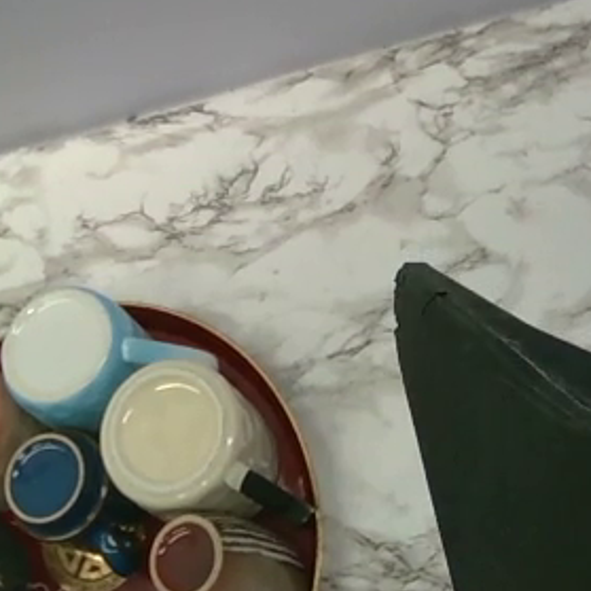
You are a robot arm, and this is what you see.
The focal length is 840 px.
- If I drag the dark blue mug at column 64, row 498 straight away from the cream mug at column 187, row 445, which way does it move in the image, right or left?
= left
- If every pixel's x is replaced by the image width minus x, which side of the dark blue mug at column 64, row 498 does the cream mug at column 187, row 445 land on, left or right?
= left
